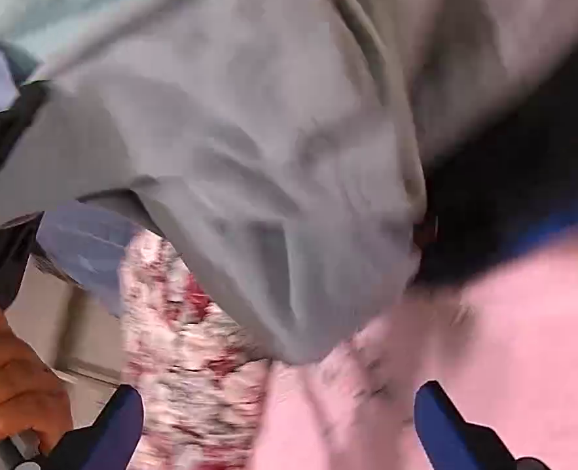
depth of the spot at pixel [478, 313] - 21.7 centimeters
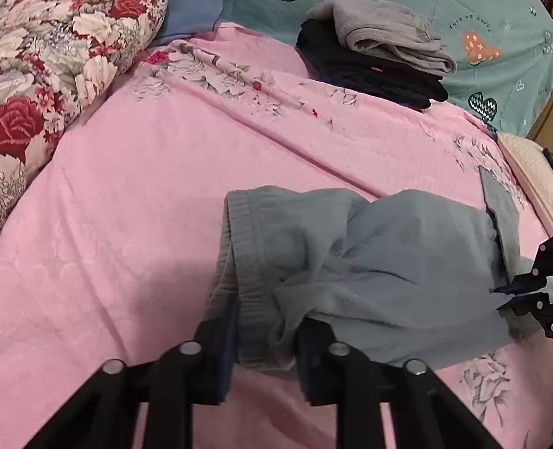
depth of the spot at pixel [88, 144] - 20.2 centimeters
